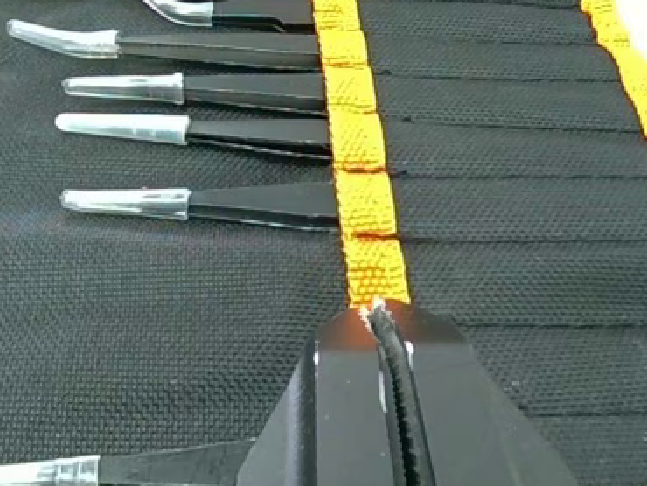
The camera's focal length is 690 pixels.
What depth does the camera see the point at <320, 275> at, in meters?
0.118 meters
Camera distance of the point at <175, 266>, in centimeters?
11.6 centimeters
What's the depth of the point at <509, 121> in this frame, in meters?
0.144 meters
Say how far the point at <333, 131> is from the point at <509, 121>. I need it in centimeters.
3.7 centimeters
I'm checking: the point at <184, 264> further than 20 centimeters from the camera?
Nope
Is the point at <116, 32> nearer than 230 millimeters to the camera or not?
Yep
